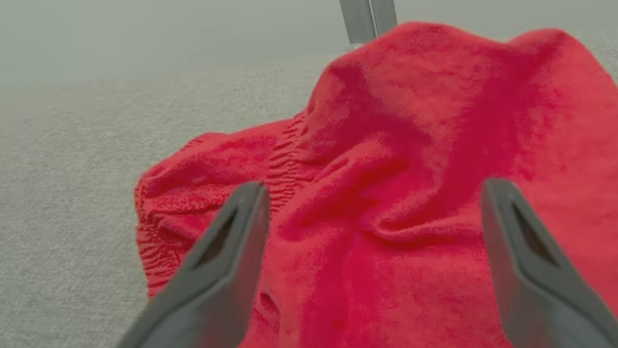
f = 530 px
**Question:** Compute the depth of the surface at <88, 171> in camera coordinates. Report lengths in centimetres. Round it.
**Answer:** Depth: 34cm.

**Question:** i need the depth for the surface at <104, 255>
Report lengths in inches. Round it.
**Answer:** Estimated at 11in.

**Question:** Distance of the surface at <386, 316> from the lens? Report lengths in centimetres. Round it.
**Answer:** Somewhere near 15cm.

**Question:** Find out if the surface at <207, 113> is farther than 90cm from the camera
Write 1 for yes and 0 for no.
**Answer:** 0

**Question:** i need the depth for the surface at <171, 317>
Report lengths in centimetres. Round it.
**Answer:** Maybe 8cm.

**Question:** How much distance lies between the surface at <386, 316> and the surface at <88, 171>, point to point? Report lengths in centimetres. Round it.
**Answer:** Just about 25cm.

